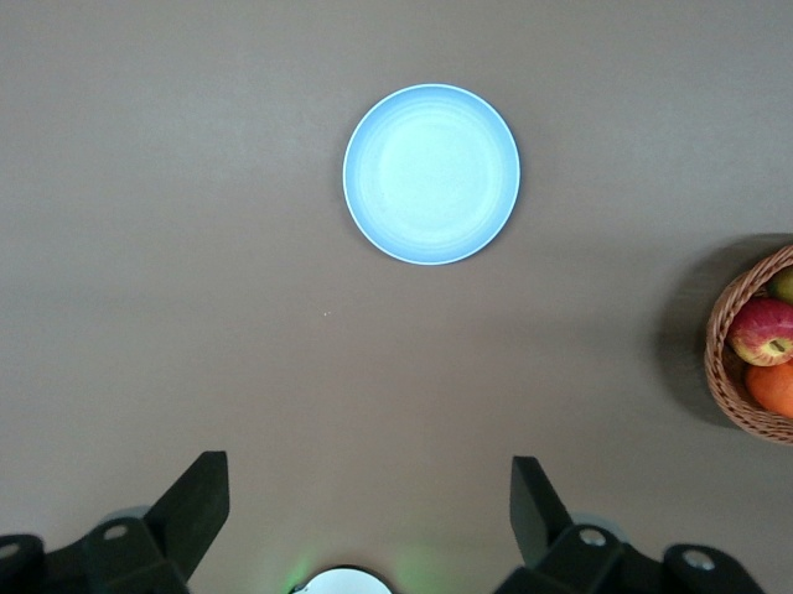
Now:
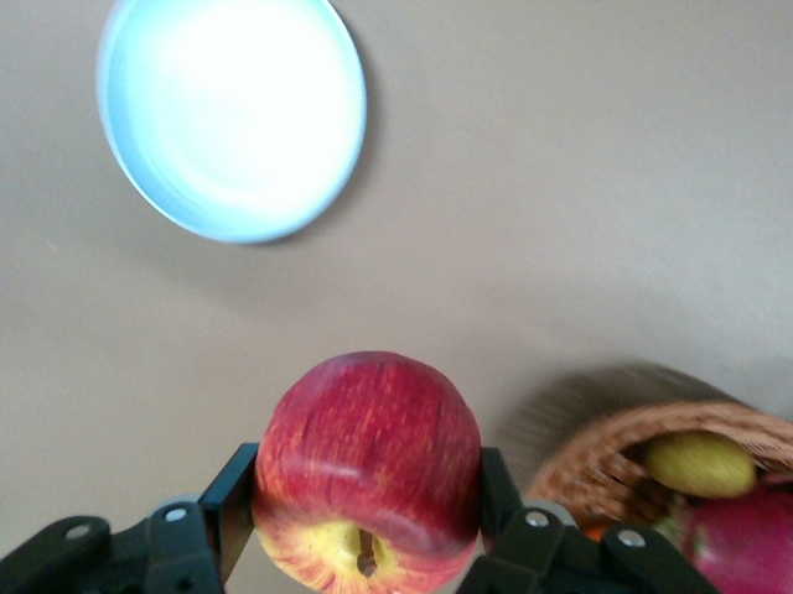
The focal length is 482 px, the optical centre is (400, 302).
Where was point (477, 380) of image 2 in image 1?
[637, 290]
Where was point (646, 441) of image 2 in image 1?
[769, 279]
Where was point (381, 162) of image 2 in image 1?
[530, 175]
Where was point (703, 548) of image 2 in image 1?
out of view
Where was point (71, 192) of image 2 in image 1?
[332, 270]
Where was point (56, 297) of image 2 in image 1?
[338, 343]
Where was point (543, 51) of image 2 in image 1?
[612, 70]
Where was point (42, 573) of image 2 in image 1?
on the gripper
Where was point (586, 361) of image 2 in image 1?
[706, 250]
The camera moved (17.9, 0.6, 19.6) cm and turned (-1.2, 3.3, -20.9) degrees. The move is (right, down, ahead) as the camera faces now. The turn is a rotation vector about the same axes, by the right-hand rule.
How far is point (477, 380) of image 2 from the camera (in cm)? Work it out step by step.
Match in image 1: (637, 290)
Lens distortion: small
With the camera's turn undone = (637, 290) rotated by (1.2, -3.3, 20.9) degrees = (595, 359)
Shift in x = 595 - 477 = 118 px
Pixels from centre = 595 - 400 = 195 px
Depth = (focal length × move right - pixels from centre × move ahead) / shift = (482 × 17.9 - 195 × 19.6) / 118 = (8627.8 - 3822) / 118 = 4805.8 / 118 = 40.7 cm
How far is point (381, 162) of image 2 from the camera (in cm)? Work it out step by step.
Match in image 1: (530, 175)
Lens distortion: small
With the camera's turn undone = (530, 175) rotated by (1.2, -3.3, 20.9) degrees = (540, 216)
Shift in x = 540 - 381 = 159 px
Pixels from centre = 540 - 400 = 140 px
Depth = (focal length × move right - pixels from centre × move ahead) / shift = (482 × 17.9 - 140 × 19.6) / 159 = (8627.8 - 2744) / 159 = 5883.8 / 159 = 37.0 cm
